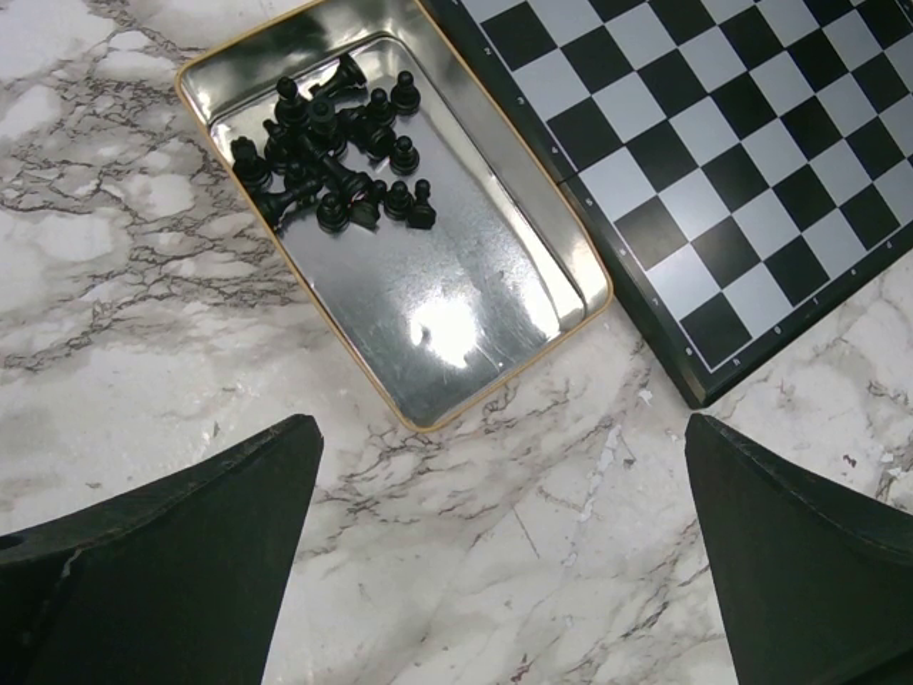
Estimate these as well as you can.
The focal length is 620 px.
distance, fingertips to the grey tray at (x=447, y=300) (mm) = 181
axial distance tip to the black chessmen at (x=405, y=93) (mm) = 226
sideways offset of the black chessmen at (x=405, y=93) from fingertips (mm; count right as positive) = -56
